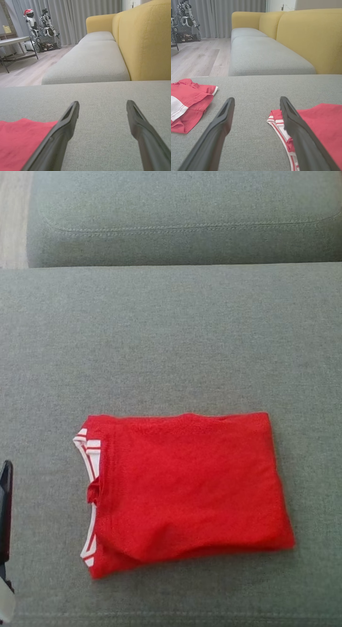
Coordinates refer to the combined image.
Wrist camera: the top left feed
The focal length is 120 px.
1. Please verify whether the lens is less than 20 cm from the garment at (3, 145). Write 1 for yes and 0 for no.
0
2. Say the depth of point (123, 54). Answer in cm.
101.5 cm
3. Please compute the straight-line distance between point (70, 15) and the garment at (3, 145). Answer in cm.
401.3 cm
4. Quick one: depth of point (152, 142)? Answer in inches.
2.4 in
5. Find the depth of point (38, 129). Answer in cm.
26.8 cm
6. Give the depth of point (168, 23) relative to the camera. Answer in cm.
46.8 cm
